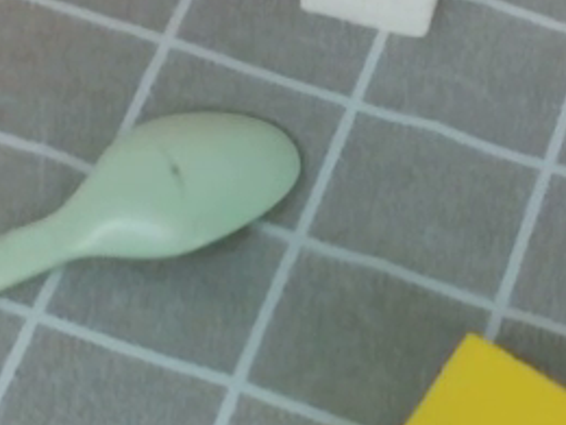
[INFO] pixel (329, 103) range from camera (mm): 324
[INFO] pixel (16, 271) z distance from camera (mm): 293
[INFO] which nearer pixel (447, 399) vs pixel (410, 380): pixel (447, 399)
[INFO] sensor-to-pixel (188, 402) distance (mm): 285
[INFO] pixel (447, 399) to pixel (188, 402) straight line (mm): 63
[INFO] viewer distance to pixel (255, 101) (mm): 323
